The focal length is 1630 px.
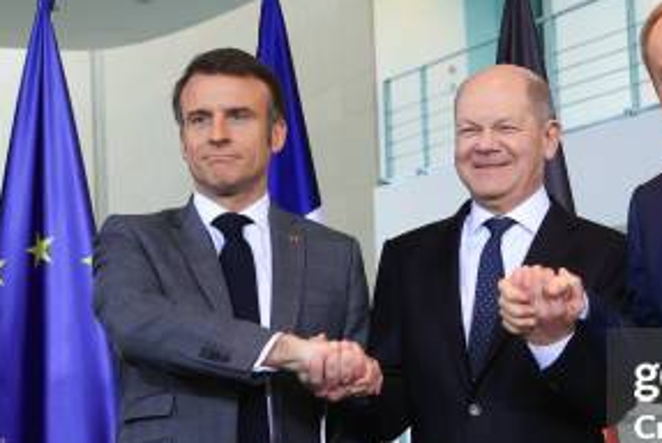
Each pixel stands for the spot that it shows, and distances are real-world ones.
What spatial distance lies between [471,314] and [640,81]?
422 inches

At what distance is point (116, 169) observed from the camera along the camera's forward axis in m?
17.2

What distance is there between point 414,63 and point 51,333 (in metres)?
10.6

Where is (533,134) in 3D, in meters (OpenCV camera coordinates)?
(0.33, -0.14, 2.64)

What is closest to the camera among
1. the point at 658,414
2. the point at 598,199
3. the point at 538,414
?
the point at 658,414

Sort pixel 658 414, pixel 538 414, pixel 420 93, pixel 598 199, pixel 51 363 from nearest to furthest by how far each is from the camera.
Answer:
pixel 658 414 → pixel 538 414 → pixel 51 363 → pixel 598 199 → pixel 420 93

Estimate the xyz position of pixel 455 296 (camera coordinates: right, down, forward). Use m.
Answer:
(0.20, 0.12, 2.65)

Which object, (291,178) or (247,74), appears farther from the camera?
(291,178)

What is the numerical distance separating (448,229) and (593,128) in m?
8.95

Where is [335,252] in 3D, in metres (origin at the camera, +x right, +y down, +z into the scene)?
(0.01, 0.05, 2.79)

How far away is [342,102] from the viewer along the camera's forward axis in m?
14.4

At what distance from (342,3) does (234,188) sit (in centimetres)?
1188

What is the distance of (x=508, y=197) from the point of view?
2.65 metres

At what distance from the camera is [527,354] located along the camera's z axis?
2562 millimetres

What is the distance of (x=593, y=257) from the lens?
8.53ft

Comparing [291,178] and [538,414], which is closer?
[538,414]

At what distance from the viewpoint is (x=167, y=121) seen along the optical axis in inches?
634

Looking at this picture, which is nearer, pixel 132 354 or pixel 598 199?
pixel 132 354

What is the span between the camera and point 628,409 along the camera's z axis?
202 centimetres

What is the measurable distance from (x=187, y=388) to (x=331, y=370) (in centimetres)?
31

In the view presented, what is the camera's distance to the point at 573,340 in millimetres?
2349

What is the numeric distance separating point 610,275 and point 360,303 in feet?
1.47

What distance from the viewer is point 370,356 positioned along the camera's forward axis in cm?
268
